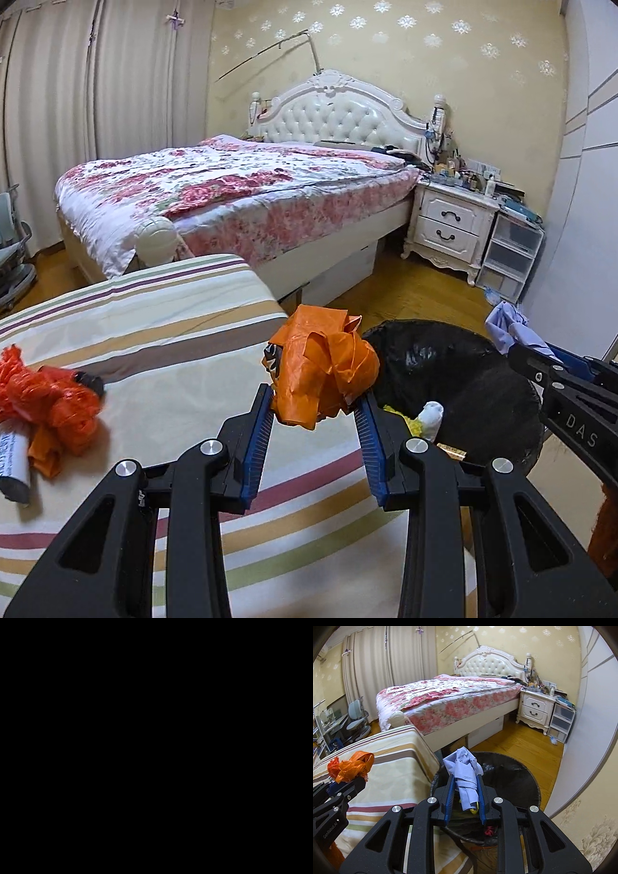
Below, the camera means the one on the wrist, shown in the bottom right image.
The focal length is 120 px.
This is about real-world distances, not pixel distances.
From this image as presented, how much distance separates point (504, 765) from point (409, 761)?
0.265 metres

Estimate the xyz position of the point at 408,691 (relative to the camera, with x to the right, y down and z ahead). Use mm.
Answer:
(-629, -623, 1068)

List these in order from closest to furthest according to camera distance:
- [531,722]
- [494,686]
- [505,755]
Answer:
[505,755] < [494,686] < [531,722]

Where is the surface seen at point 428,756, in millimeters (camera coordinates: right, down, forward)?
(-136, 28, 413)

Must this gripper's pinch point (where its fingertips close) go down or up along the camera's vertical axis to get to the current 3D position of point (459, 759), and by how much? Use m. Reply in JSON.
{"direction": "up", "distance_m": 0.025}

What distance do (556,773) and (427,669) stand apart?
3.442 meters

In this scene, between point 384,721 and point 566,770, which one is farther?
point 566,770

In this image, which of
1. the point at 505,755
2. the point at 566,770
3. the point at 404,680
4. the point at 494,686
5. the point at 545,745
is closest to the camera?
the point at 505,755

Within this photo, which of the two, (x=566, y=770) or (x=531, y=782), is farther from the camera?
(x=566, y=770)

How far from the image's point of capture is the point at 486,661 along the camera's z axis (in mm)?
1822

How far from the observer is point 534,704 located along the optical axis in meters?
1.347

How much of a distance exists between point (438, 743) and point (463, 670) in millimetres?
2317

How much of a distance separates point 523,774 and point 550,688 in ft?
6.095

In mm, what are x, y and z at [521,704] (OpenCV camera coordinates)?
(807, -656, 1502)

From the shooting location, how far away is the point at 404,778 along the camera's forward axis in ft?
0.680

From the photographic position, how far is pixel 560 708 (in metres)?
1.134

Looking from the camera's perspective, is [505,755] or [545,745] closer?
[505,755]

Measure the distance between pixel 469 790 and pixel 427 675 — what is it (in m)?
3.350

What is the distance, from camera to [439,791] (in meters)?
0.090

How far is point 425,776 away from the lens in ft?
1.020

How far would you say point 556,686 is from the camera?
1.247 metres

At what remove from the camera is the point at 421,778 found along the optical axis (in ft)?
0.822

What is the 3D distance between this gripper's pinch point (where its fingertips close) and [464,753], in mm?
32

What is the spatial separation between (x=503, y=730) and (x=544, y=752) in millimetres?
638

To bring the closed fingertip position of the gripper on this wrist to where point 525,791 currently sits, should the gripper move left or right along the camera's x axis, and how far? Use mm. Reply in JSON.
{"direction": "right", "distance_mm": 158}

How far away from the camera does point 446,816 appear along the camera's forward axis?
0.223ft

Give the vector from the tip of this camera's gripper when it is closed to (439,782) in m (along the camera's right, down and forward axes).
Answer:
(-0.067, 0.048, 0.156)
